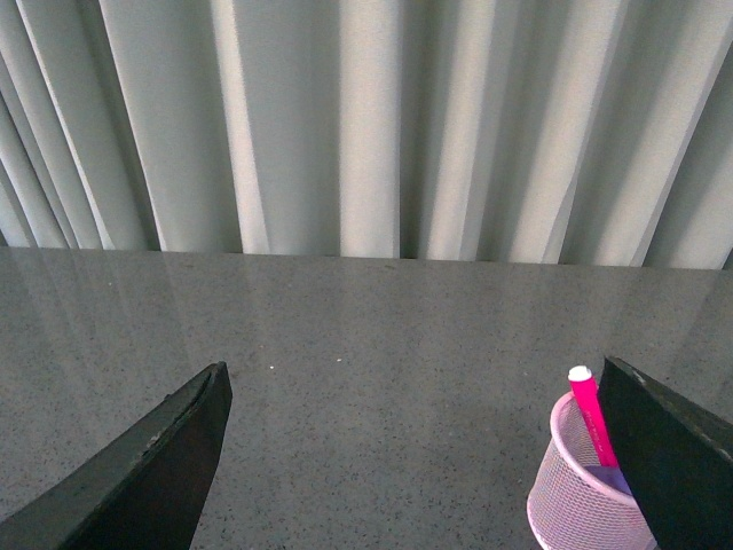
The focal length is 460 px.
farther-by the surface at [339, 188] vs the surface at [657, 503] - 56.4 cm
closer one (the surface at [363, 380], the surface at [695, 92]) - the surface at [363, 380]
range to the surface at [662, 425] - 8.1 cm
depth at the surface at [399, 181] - 61.3 cm
